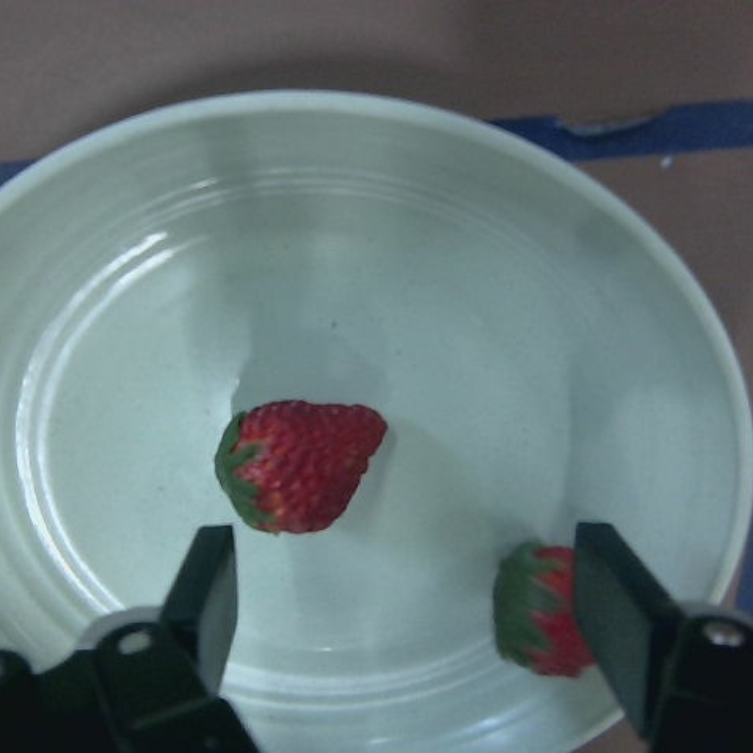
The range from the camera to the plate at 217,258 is 15 cm.
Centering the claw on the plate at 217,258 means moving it 4 cm left and 6 cm up.
